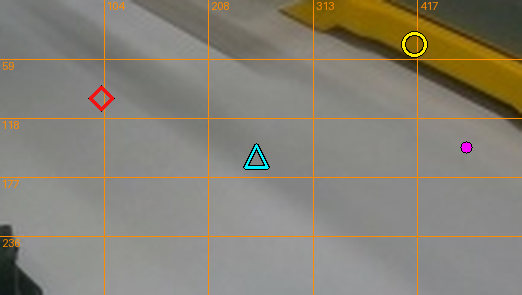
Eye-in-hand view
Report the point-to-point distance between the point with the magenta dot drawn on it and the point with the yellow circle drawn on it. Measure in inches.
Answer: 2.7
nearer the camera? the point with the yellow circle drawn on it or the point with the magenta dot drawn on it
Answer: point with the magenta dot drawn on it
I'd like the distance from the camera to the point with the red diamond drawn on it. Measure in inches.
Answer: 11.2
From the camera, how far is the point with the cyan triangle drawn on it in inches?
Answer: 10.4
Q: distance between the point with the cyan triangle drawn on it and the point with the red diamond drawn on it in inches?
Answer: 2.9
